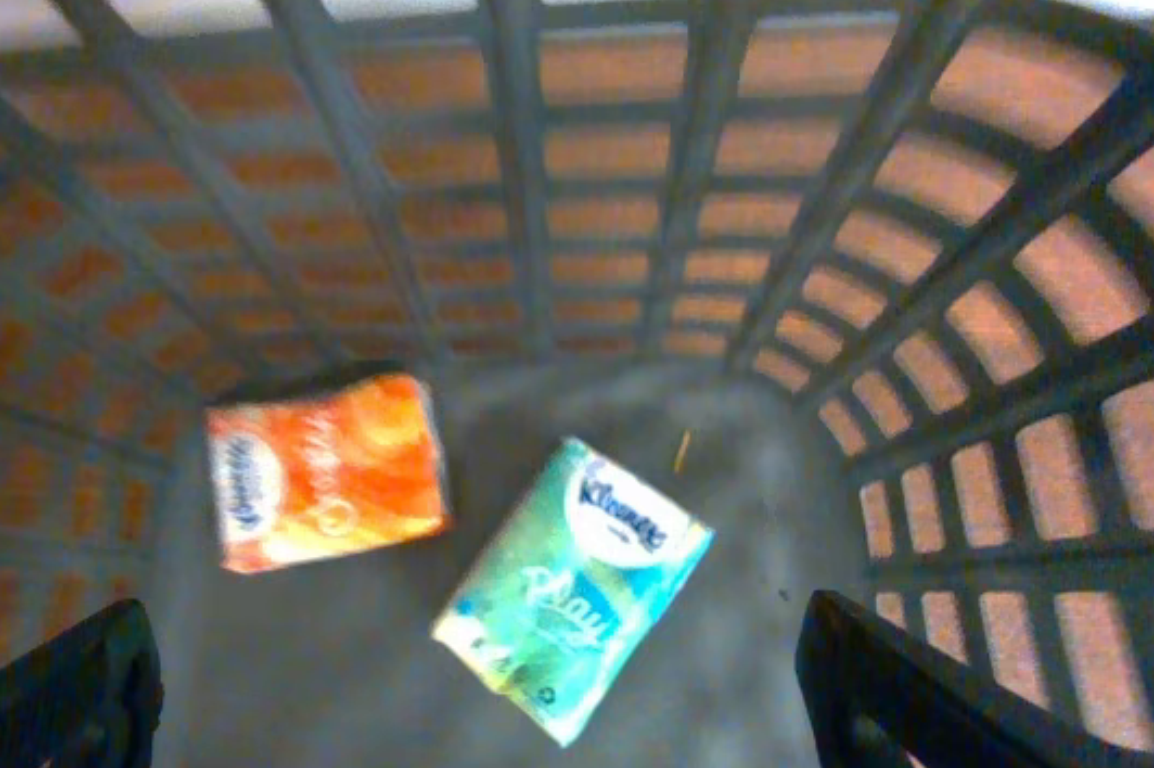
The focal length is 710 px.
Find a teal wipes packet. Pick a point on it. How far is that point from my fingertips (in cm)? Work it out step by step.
Where the fingertips would meet: pixel (476, 634), depth: about 9.5 cm
Teal wipes packet: pixel (578, 576), depth: about 20.4 cm
Ahead = object depth - fingertip depth = 20.4 - 9.5 = 10.9 cm
Right of the fingertips: about 2.8 cm
Down from the fingertips: about 2.1 cm
Total distance = sqrt(ahead^2 + right^2 + down^2) = sqrt(10.9^2 + 2.8^2 + 2.1^2) = 11.4 cm
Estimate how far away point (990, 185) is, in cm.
12.8
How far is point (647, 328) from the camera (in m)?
0.219
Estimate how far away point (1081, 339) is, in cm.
12.6
